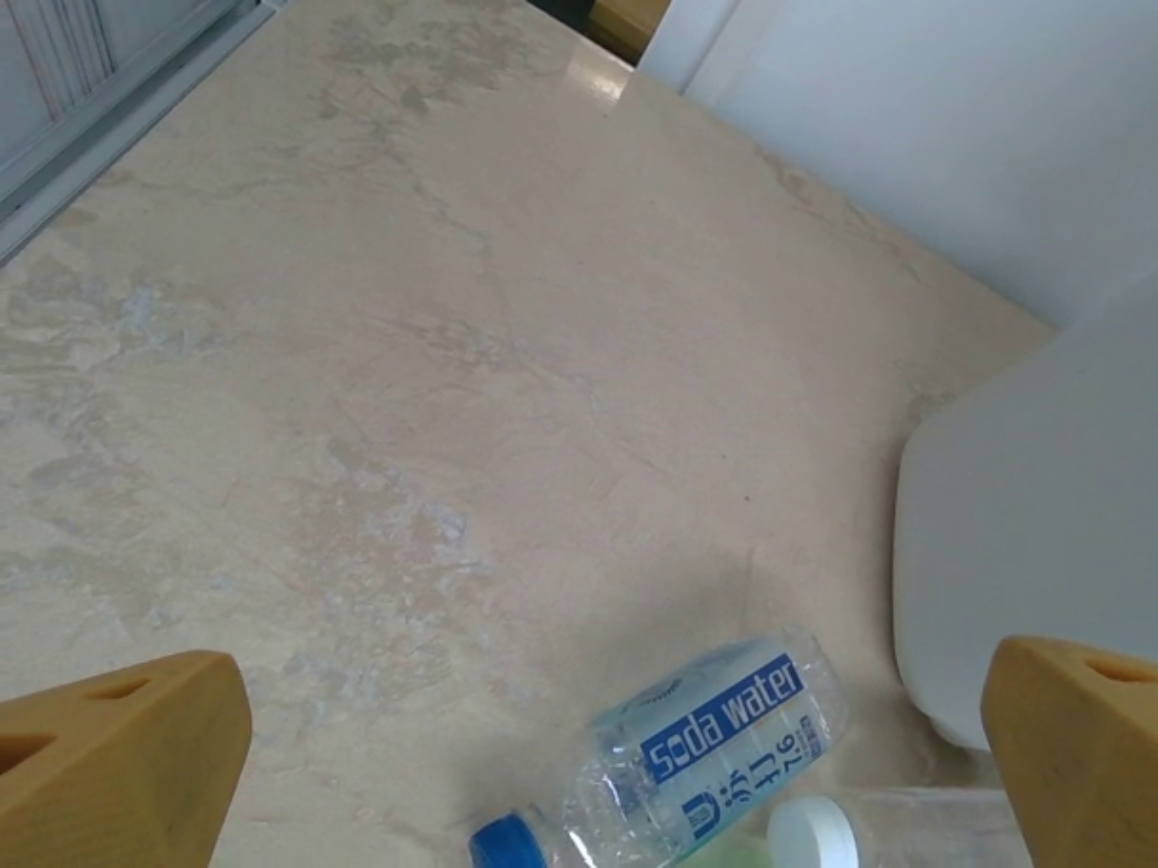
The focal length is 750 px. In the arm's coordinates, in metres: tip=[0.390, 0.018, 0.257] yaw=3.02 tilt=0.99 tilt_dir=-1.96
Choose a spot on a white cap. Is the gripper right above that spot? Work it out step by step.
White cap: pixel (810, 834)
Going straight down, the gripper lands at: (371, 752)
Offset right in the picture ≈ 0.167 m
Offset up in the picture ≈ -0.027 m
Picture right, in the arm's axes = (cos(yaw), sin(yaw)) = (cos(3.02), sin(3.02)) = (-0.993, 0.121)
Picture up, in the arm's axes = (-sin(yaw), cos(yaw)) = (-0.121, -0.993)
Move = offset right · picture right + offset up · picture up = 0.167 · (-0.993, 0.121) + (-0.027) · (-0.121, -0.993) = (-0.163, 0.047) m
Goal = tip + move = (0.390, 0.018) + (-0.163, 0.047) = (0.227, 0.065) m
Length of the move = √((-0.163)² + 0.047²) = 0.170 m
Lined up (within 0.02 m)? 0.170 ≥ 0.02, so no
